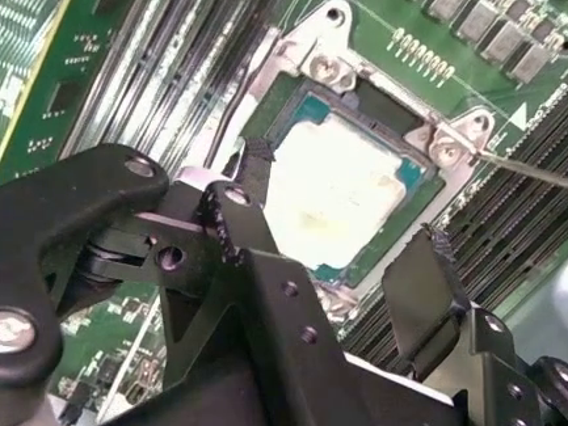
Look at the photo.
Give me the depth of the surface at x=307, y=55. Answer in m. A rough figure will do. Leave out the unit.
0.15
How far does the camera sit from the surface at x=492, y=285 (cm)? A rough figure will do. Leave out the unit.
19
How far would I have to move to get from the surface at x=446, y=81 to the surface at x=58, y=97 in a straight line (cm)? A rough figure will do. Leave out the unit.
11
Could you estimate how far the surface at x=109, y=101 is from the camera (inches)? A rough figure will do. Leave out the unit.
6
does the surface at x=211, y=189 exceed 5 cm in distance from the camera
Yes
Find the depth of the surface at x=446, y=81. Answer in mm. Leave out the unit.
158
